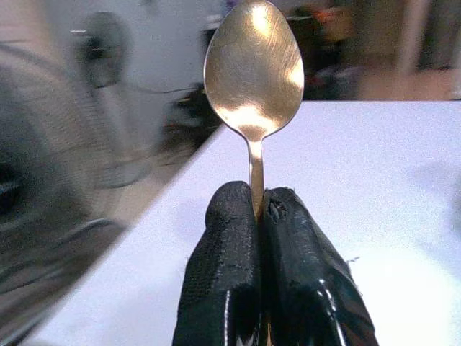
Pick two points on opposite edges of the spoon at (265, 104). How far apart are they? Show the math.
Real size ≈ 3.4 cm
Edges: (223, 121), (302, 90)
Apparent size = √((302 − 223)² + (121 − 90)²) = 85 px
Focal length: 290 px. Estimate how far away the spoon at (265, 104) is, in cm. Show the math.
Depth = focal length × real size / apparent size = 290 × 3.4 / 85 = 11.6 cm
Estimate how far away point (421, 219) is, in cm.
34.6
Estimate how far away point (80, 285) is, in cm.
31.3
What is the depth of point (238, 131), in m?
0.12
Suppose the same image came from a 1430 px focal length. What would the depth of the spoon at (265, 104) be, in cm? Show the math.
Depth = focal length × real size / apparent size = 1430 × 3.4 / 85 = 57.2 cm
